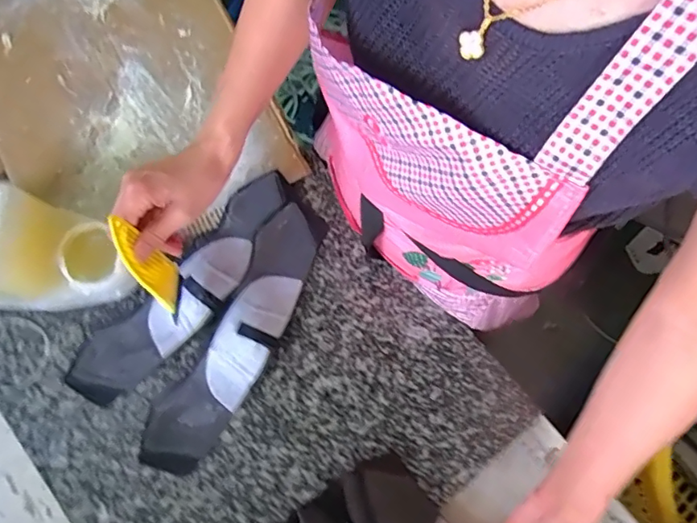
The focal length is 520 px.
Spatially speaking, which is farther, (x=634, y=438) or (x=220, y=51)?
(x=220, y=51)

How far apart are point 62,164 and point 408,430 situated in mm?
501

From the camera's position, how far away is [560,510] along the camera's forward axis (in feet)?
1.517

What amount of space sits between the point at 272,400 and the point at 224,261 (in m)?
0.162

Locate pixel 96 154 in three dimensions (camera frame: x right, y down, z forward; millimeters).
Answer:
(-302, -128, 624)

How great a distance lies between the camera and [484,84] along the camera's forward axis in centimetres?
27.0

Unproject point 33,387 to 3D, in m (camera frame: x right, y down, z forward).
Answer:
(-0.341, 0.136, 0.564)

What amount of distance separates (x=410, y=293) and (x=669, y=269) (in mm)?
267

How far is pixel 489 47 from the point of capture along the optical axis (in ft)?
0.856

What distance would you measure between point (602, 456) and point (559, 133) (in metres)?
0.322

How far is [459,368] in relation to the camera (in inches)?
22.71

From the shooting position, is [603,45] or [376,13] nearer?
[603,45]

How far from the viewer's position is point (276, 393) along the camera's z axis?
22.31 inches

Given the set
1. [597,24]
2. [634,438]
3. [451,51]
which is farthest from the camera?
[634,438]

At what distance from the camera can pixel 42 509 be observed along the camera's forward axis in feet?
1.798

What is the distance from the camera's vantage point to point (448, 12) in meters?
0.264

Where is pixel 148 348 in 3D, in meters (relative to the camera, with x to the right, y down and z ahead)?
(-0.219, 0.095, 0.569)

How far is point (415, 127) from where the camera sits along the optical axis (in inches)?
11.53

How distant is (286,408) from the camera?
0.563 metres

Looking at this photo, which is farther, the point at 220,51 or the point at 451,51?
the point at 220,51

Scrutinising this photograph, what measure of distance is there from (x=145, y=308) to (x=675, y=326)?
0.508m

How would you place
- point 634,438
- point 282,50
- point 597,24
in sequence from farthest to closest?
point 282,50
point 634,438
point 597,24

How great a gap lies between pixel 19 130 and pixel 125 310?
0.256 meters
